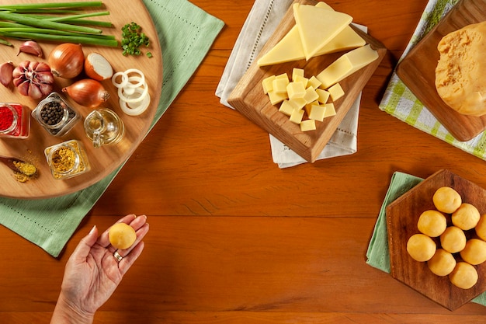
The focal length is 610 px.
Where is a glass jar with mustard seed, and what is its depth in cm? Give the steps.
Location: (67, 159)
Edge pixels: (46, 157), (88, 162)
Size in the image = sqrt((88 - 46)**2 + (162 - 157)**2) = 42 px
Actual size ~ 6.2 cm
Distance from the camera = focal length * actual size / size in the image = 610 * 6.2 / 42 = 90.0 cm
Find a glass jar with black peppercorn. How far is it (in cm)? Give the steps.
Location: (55, 115)
Edge pixels: (39, 102), (72, 127)
Size in the image = sqrt((72 - 39)**2 + (127 - 102)**2) = 41 px
Actual size ~ 5.8 cm
Distance from the camera = focal length * actual size / size in the image = 610 * 5.8 / 41 = 86.3 cm
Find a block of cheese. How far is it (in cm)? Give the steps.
Location: (347, 65)
Edge pixels: (320, 81), (374, 50)
Size in the image = sqrt((374 - 320)**2 + (81 - 50)**2) = 62 px
Actual size ~ 9.1 cm
Distance from the camera = focal length * actual size / size in the image = 610 * 9.1 / 62 = 89.5 cm
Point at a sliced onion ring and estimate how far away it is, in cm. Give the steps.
Location: (133, 99)
Edge pixels: (118, 95), (147, 93)
Size in the image = sqrt((147 - 118)**2 + (95 - 93)**2) = 29 px
Actual size ~ 4.3 cm
Distance from the camera = focal length * actual size / size in the image = 610 * 4.3 / 29 = 90.4 cm
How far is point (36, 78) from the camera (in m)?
0.87
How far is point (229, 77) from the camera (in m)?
0.94
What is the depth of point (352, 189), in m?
0.97
